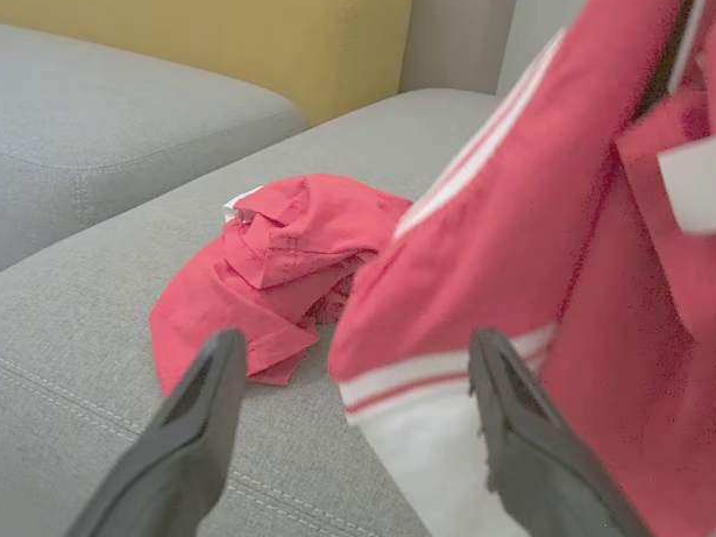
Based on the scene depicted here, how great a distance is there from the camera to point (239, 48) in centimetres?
115.1

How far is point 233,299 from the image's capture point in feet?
1.220

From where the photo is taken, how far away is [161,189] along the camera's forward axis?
30.73 inches

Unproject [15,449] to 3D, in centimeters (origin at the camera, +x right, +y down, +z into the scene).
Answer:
(-23.3, 12.3, 38.7)

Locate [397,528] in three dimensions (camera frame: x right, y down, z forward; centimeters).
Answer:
(2.2, 14.8, 32.1)

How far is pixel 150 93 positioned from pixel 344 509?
79.0cm

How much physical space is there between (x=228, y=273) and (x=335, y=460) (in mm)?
142

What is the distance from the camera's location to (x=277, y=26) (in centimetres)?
109.6

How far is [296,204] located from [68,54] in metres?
0.924

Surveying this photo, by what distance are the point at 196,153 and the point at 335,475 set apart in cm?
60.7

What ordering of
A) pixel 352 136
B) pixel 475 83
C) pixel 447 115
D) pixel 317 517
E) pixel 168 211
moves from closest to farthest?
pixel 317 517
pixel 168 211
pixel 352 136
pixel 447 115
pixel 475 83

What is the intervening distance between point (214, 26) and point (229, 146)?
0.415 m

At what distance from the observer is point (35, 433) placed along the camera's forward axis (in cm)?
37.9

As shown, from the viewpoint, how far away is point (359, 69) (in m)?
1.121

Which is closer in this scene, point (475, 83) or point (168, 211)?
point (168, 211)

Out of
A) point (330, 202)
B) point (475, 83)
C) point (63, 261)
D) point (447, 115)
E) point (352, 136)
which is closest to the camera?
point (330, 202)

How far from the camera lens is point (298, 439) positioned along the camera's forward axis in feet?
1.158

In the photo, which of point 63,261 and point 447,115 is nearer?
point 63,261

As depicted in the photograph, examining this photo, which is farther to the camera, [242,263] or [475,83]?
[475,83]

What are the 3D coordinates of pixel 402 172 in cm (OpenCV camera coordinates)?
(5.4, -11.9, 70.3)

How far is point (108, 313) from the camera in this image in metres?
0.429

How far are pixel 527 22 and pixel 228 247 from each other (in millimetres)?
1215

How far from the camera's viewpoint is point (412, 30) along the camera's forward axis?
124.4 cm
